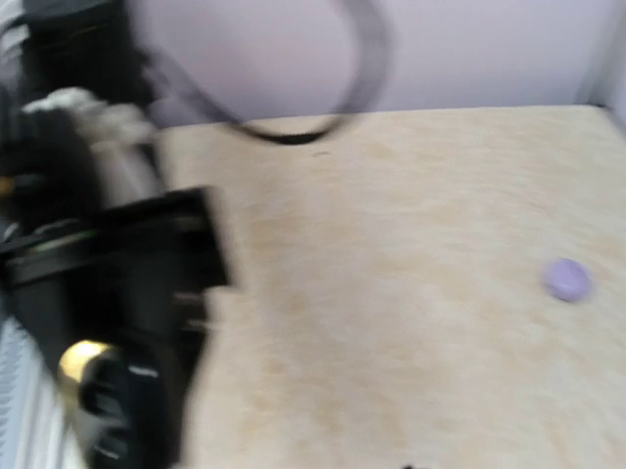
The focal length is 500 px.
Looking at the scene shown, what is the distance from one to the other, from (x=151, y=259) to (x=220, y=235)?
0.036m

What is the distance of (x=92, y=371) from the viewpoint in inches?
6.27

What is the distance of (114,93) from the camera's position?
0.720ft

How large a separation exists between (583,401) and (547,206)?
0.848ft

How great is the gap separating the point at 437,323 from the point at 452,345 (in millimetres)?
27

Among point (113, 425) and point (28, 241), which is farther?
point (28, 241)

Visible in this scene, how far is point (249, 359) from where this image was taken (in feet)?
1.469

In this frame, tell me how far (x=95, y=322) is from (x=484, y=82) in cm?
73.9

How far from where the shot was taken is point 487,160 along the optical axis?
0.644 m

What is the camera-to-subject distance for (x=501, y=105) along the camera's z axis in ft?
2.633

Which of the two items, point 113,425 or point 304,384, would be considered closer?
point 113,425

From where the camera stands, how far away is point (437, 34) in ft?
2.266

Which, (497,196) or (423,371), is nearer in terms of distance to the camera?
(423,371)

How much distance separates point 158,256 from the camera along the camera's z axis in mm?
179

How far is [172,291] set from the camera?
176 millimetres

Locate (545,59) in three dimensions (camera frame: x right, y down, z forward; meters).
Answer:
(0.387, -0.287, 0.743)

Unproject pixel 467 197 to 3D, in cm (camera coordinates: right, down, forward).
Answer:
(19.4, -4.5, 59.4)

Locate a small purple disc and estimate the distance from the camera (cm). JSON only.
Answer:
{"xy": [567, 279], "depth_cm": 48.2}
